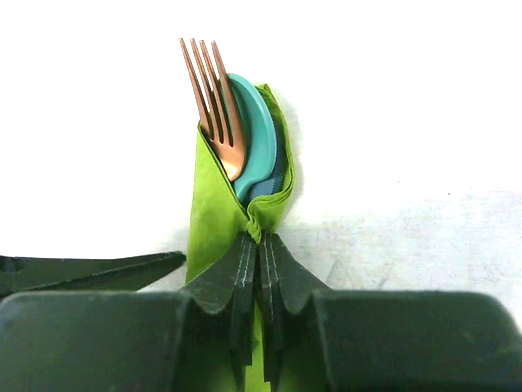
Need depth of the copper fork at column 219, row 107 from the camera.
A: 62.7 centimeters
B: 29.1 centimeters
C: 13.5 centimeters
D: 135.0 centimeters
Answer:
C
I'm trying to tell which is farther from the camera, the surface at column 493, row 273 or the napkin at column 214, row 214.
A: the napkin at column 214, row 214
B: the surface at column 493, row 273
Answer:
A
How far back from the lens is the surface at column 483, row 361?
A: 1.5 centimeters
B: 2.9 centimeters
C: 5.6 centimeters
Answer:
B
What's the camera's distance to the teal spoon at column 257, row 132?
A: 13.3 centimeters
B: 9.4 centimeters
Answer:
A
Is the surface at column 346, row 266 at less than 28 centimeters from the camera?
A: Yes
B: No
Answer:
A
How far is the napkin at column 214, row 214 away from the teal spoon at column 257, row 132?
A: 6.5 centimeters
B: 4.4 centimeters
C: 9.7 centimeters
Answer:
B
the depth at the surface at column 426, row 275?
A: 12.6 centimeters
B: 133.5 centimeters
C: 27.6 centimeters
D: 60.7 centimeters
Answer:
A
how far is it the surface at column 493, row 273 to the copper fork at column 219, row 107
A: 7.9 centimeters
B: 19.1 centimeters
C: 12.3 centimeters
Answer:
C
